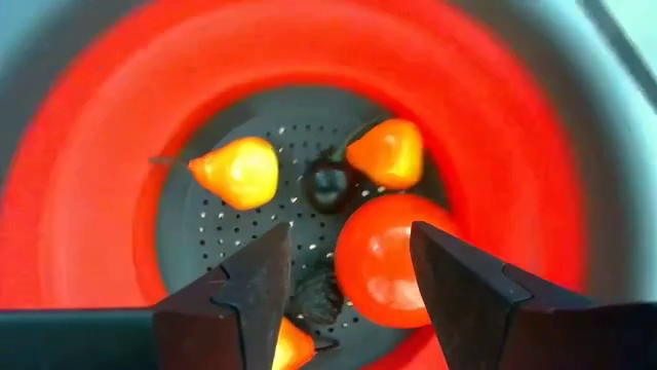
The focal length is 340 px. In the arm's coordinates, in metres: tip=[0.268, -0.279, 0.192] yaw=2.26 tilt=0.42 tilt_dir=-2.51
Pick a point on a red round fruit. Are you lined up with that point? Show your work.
Red round fruit: at (375, 271)
Spot straight below the gripper: (351, 234)
Gap right in the image ≈ 0.009 m
Gap up in the image ≈ -0.015 m
Image right, in the arm's axes = (cos(yaw), sin(yaw)) = (cos(2.26), sin(2.26)) = (-0.636, 0.772)
Image up, in the arm's axes = (-sin(yaw), cos(yaw)) = (-0.772, -0.636)
Move = gap right × image right + gap up × image up = 0.009 × (-0.636, 0.772) + (-0.015) × (-0.772, -0.636) = (0.006, 0.016) m
Target = tip + move = (0.268, -0.279) + (0.006, 0.016) = (0.274, -0.263) m
Length of the move = √(0.006² + 0.016²) = 0.017 m
Lined up (within 0.02 m)? 0.017 < 0.02, so yes
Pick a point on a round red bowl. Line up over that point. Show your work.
Round red bowl: at (195, 52)
Spot straight below the gripper: (351, 234)
Gap right in the image ≈ -0.057 m
Gap up in the image ≈ 0.065 m
Image right, in the arm's axes = (cos(yaw), sin(yaw)) = (cos(2.26), sin(2.26)) = (-0.636, 0.772)
Image up, in the arm's axes = (-sin(yaw), cos(yaw)) = (-0.772, -0.636)
Move = gap right × image right + gap up × image up = -0.057 × (-0.636, 0.772) + 0.065 × (-0.772, -0.636) = (-0.014, -0.085) m
Target = tip + move = (0.268, -0.279) + (-0.014, -0.085) = (0.254, -0.364) m
Length of the move = √((-0.014)² + (-0.085)²) = 0.086 m
Lined up before moving (within 0.02 m)? 0.086 ≥ 0.02, so no
